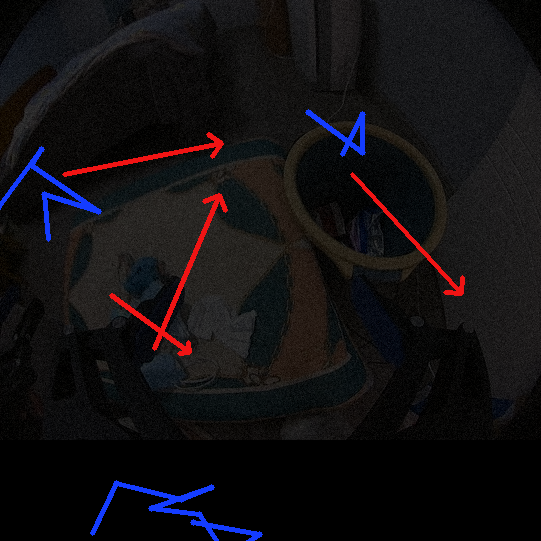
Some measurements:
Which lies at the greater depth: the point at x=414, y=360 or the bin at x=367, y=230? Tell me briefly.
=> The more distant is the bin at x=367, y=230.
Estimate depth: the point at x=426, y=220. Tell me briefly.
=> Roughly 26.2 centimetres.
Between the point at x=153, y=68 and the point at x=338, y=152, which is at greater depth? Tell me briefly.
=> My answer is the point at x=153, y=68.
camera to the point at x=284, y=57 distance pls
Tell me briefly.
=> Around 112.5 centimetres.
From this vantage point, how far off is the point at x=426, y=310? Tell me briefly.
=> The camera is 38.4 centimetres from the point at x=426, y=310.
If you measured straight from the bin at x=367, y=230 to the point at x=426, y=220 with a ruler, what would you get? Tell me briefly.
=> 16.0 centimetres or so.
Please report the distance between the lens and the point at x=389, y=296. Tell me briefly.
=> The depth is 42.3 centimetres.
